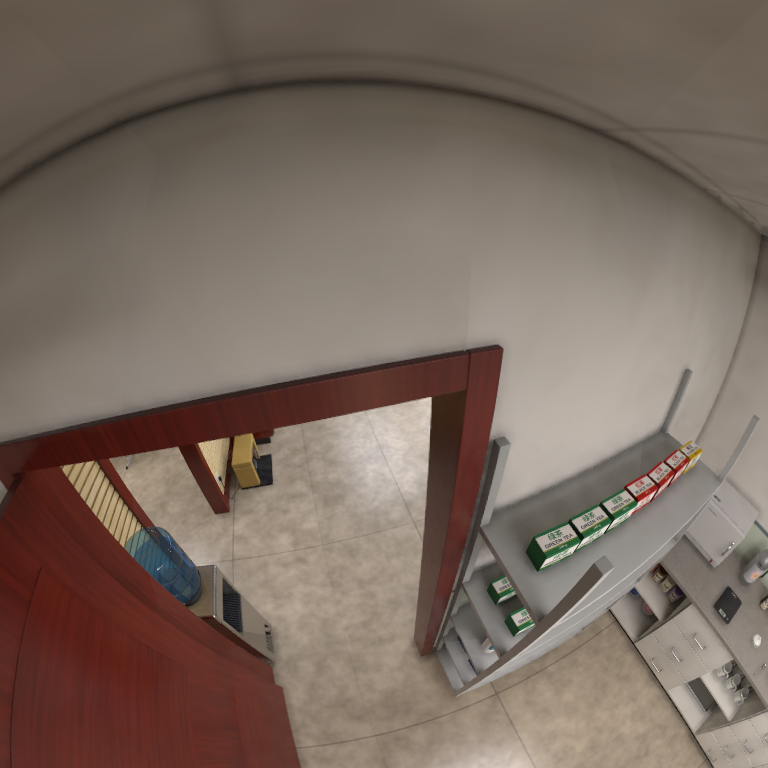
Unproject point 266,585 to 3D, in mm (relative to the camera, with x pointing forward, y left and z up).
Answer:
(2155, 918, -1574)

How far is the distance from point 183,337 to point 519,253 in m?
0.55

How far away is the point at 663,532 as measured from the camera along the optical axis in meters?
0.68

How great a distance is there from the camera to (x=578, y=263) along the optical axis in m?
0.55

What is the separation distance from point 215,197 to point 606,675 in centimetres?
296.3

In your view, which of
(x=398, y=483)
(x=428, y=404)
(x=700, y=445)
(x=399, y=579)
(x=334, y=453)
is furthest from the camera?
(x=428, y=404)

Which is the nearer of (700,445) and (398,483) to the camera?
(700,445)

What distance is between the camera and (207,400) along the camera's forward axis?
0.46m

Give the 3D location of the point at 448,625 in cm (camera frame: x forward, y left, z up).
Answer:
(131.5, -31.7, -118.9)

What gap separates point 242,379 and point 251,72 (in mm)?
422

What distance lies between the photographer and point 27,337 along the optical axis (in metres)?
0.31

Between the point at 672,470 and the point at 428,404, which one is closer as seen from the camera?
the point at 672,470

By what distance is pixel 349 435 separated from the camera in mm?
3744

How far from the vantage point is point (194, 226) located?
0.35 meters

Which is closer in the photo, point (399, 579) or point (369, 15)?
point (369, 15)

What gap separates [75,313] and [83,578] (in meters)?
0.64

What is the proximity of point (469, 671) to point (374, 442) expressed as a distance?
102.47 inches

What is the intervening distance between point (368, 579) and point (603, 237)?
252.9 centimetres

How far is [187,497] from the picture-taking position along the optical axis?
9.527 ft

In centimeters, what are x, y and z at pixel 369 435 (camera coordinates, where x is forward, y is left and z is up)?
(373.1, 16.4, -58.3)

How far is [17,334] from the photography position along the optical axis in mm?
298

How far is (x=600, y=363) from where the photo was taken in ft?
2.32

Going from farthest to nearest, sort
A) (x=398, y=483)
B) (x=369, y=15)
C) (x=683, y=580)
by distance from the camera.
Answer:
(x=398, y=483) > (x=683, y=580) > (x=369, y=15)
